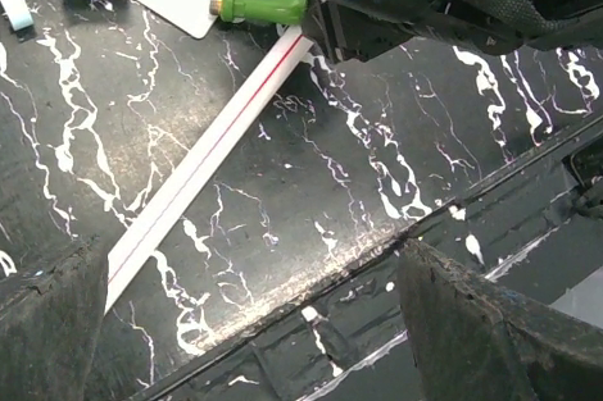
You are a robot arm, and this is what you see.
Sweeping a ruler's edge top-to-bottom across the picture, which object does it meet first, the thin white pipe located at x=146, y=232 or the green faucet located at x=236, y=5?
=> The green faucet
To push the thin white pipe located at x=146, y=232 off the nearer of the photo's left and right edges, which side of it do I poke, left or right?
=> Right
